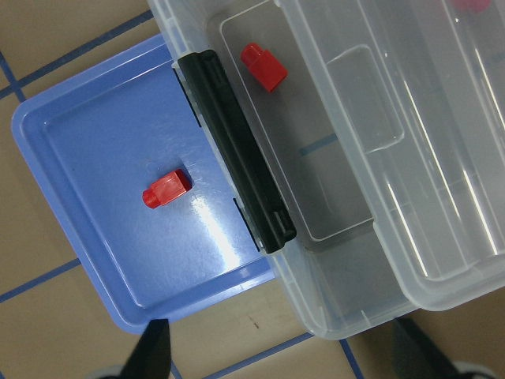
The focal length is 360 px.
Check: the blue tray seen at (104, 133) lies to the left of the end effector? Answer yes or no. Yes.
Check: the red block seen at (174, 185) lies to the left of the end effector? Answer yes or no. Yes.
How big a vertical shift, in the gripper frame, aims the gripper at the blue tray? No need to be exact. Tell me briefly. Go 10 centimeters up.
How should the TCP move vertically in its camera image, up or down, to point straight at the red block seen at (174, 185)? Tell me briefly. Should be up.
